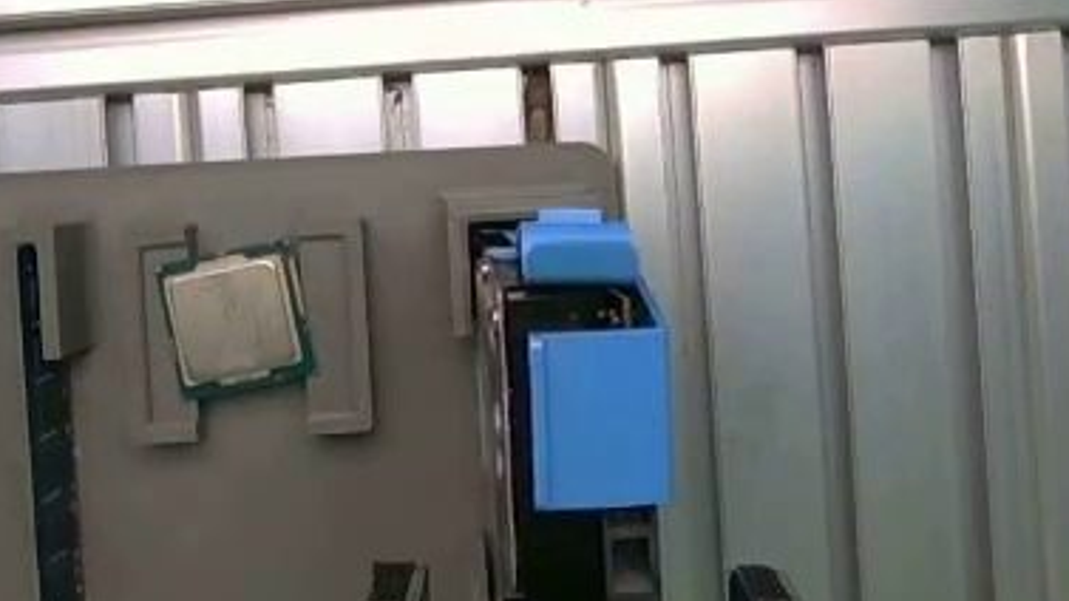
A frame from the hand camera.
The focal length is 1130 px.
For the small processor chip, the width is 3.5 centimeters.
